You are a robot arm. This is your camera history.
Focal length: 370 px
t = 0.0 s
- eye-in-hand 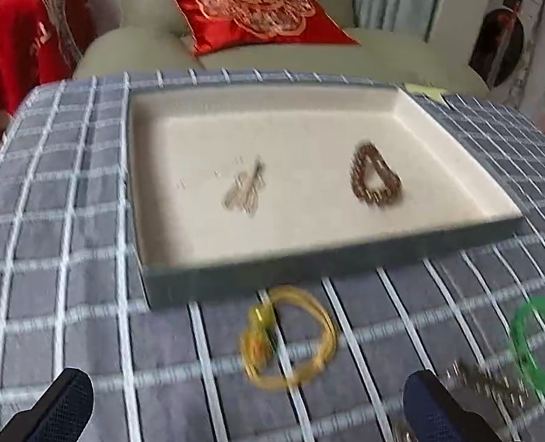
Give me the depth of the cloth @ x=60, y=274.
Roughly 19.7 centimetres from the viewpoint.
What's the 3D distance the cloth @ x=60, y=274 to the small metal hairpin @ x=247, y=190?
Around 13.9 centimetres, point to point.
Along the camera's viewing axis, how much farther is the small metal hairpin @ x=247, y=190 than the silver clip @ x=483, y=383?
Just about 8.8 centimetres.
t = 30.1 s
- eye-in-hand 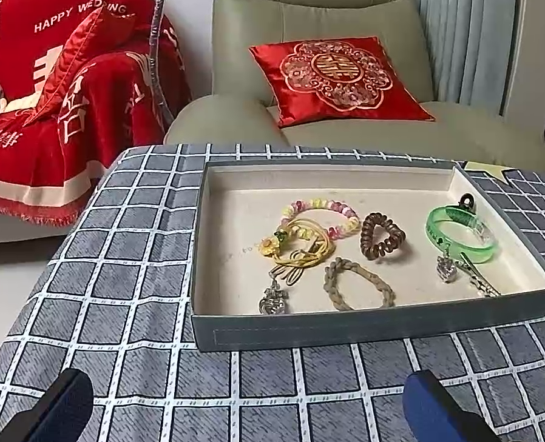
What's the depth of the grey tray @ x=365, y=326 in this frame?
22.5 centimetres.
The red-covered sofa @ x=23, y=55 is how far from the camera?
It's about 115.8 centimetres away.
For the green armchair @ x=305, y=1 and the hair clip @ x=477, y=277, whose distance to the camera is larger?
The farther one is the green armchair.
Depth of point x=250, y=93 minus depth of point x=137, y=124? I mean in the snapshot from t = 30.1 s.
Something like 30.3 centimetres.
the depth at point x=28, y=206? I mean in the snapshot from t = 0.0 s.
Close to 22.9 centimetres.
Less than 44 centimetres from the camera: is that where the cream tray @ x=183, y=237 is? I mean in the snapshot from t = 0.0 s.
yes
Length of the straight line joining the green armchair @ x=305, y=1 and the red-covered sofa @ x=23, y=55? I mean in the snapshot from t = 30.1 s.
Just about 109.7 centimetres.
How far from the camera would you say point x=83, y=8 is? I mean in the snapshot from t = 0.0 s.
Close to 109.1 centimetres.
